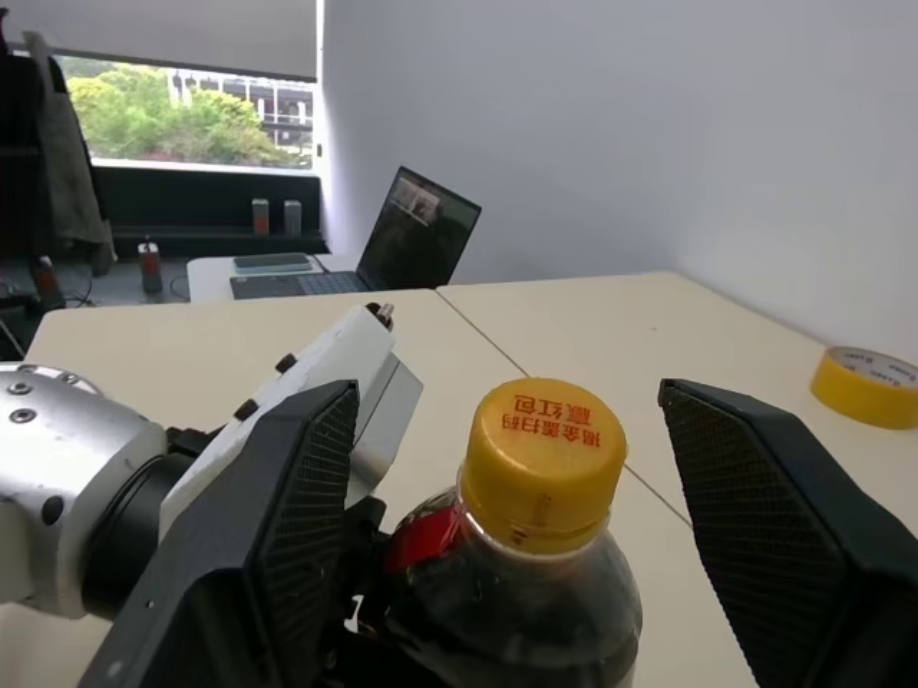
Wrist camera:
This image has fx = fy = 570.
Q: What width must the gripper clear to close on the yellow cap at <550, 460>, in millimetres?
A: 24 millimetres.
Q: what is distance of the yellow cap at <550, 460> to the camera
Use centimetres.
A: 8.6 centimetres.
